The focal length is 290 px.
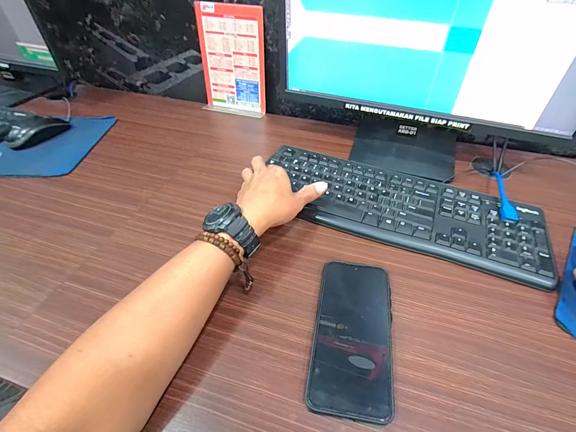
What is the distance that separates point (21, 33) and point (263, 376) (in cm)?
84.3

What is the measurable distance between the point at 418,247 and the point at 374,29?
0.35 metres

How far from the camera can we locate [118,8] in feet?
2.22

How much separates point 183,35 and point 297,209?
1.813ft

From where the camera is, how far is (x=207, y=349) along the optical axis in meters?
0.32

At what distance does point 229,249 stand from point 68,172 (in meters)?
0.43

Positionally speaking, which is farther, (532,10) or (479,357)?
(532,10)

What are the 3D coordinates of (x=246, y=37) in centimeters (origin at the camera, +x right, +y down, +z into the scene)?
(-8.4, -37.6, 60.8)

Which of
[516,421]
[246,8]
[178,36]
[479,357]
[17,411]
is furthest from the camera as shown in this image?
[178,36]

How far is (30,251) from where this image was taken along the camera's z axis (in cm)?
40.4

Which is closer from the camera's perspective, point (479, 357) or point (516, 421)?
point (516, 421)

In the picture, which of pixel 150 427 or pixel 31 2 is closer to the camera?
pixel 150 427

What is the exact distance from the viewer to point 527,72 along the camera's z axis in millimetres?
399

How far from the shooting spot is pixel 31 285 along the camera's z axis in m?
0.38

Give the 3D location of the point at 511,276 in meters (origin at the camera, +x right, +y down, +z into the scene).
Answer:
(0.281, 0.076, 0.353)

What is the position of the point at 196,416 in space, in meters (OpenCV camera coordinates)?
(-0.080, 0.178, 0.275)

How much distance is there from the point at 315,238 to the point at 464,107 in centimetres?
33.3

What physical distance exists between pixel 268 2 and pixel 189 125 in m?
0.31

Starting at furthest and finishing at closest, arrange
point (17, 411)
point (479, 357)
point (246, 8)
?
point (246, 8) > point (479, 357) > point (17, 411)

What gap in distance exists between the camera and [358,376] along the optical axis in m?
0.28

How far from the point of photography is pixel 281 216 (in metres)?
0.36

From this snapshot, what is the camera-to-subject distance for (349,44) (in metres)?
0.48

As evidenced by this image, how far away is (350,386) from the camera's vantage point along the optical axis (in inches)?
10.84
